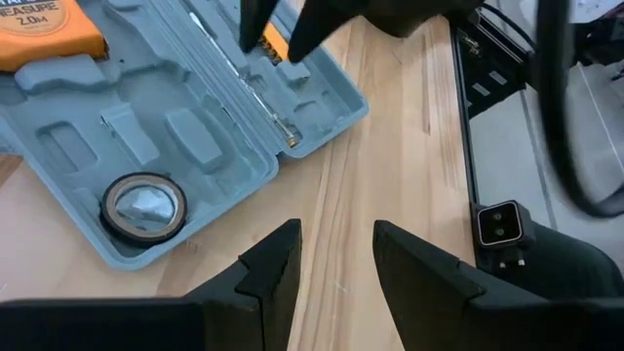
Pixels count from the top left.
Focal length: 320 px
Tell me: left or right, which way does the tool case @ 166,108 have to move in this photo to be in line with the gripper?
Answer:
right
Tell me if the fingertips are on the left or right side of the tape measure @ 49,29 as seen in the image.
Answer:
right
If the tool case @ 166,108 were slid to the tape measure @ 49,29, which way would it move in the image, down or up?
Answer:
up
If the gripper moves 6 in straight forward, do its fingertips overshoot the position level with the tool case @ 166,108? (yes/no)
Answer:
yes
